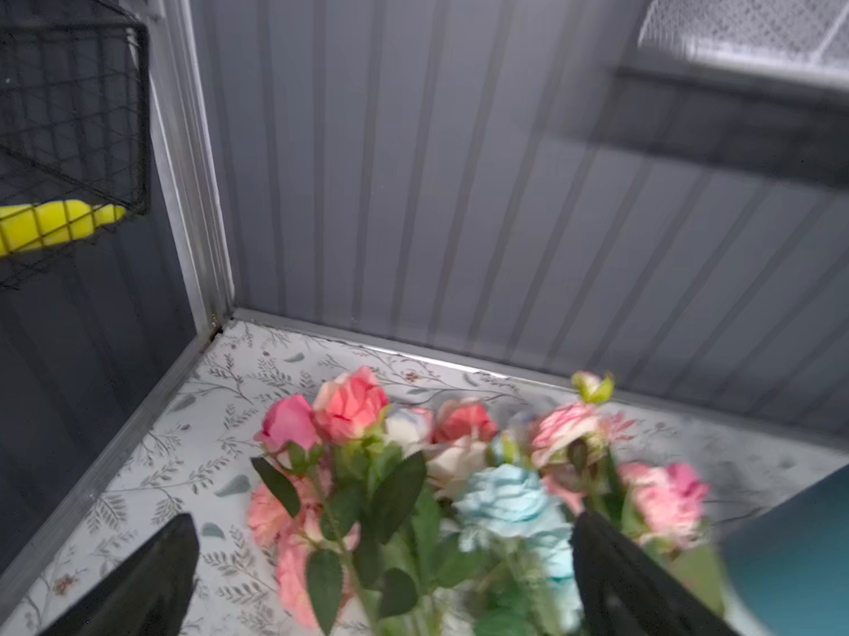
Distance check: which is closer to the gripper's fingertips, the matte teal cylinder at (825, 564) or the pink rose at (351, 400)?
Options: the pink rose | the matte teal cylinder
the pink rose
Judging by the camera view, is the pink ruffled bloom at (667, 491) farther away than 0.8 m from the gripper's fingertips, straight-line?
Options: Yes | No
No
